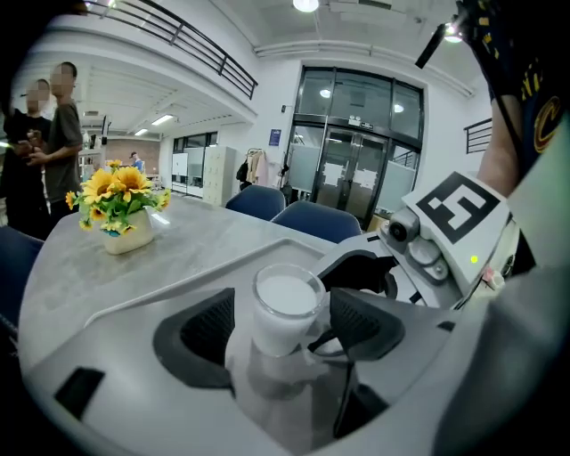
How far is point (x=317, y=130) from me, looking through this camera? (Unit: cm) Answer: 315 centimetres.
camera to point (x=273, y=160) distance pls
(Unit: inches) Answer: 131 inches.
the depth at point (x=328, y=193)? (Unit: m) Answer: 3.55 metres.
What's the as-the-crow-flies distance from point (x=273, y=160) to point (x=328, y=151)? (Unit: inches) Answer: 58 inches.
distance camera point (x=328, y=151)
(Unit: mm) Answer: 3235 millimetres.
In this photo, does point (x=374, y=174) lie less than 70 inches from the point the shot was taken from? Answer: No.
